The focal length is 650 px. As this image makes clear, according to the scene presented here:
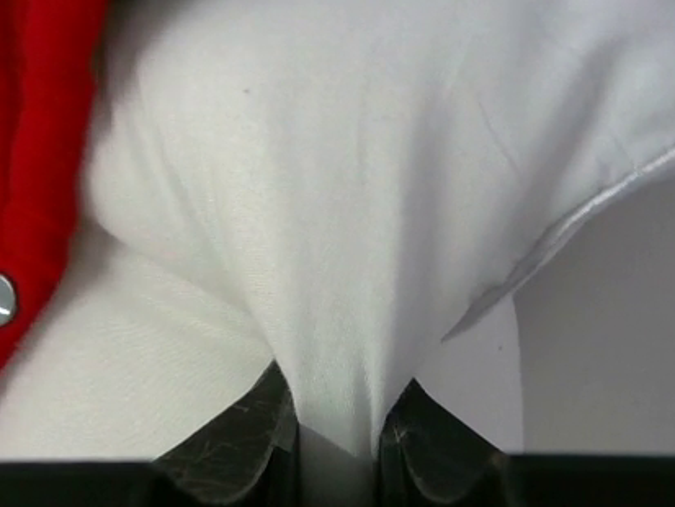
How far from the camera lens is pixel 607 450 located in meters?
0.246

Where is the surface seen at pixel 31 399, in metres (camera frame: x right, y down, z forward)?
(-0.073, 0.035, 0.153)

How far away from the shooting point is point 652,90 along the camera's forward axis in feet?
0.378

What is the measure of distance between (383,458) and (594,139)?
70mm

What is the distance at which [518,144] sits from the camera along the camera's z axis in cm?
11.5

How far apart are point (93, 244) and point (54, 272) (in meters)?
0.011

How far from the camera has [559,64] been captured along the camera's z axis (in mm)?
116

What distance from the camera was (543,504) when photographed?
32mm

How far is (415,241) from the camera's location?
0.369 ft

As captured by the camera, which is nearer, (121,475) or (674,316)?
(121,475)

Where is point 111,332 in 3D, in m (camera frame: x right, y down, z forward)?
(-0.051, 0.018, 0.146)

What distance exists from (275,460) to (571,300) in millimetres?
210

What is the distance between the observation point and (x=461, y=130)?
11.5 centimetres

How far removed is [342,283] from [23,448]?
101 millimetres

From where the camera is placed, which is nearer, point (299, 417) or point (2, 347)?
point (299, 417)

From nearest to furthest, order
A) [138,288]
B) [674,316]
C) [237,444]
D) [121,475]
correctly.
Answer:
[121,475], [237,444], [138,288], [674,316]

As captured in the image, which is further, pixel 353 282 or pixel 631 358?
pixel 631 358

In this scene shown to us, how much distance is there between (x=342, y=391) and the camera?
10.0cm

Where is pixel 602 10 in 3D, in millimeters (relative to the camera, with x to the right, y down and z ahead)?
(48, -44, 117)

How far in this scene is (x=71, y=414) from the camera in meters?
0.148

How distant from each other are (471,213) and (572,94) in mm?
28

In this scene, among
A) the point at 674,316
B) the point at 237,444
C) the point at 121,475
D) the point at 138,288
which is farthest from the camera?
the point at 674,316

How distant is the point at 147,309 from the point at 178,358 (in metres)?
0.014
